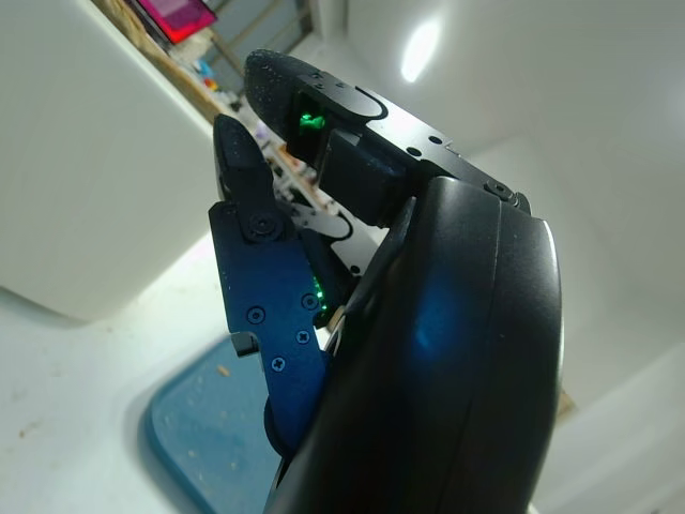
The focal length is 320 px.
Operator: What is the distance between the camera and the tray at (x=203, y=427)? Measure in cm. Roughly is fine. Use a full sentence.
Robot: The range from the camera to the tray at (x=203, y=427) is 24 cm.
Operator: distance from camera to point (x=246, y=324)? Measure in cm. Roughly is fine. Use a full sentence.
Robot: In camera coordinates, point (x=246, y=324) has a depth of 8 cm.
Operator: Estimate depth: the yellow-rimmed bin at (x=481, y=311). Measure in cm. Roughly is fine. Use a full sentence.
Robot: I can't spot any yellow-rimmed bin.
